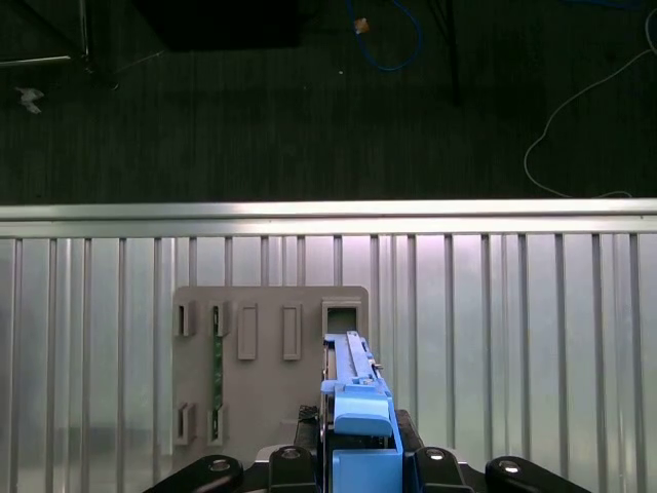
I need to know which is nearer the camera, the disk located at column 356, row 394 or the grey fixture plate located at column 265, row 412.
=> The disk is in front.
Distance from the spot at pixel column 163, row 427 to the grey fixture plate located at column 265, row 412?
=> I'd say 0.116 metres.
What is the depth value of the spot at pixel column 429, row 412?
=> I'd say 0.433 metres.
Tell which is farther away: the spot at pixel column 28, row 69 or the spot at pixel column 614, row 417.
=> The spot at pixel column 28, row 69 sits farther back.
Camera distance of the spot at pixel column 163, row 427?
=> 0.438 metres, roughly.
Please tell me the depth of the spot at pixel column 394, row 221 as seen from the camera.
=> Around 0.441 metres.
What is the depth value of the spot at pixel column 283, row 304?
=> About 0.426 metres from the camera.
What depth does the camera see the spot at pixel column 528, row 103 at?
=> Depth: 1.271 metres.
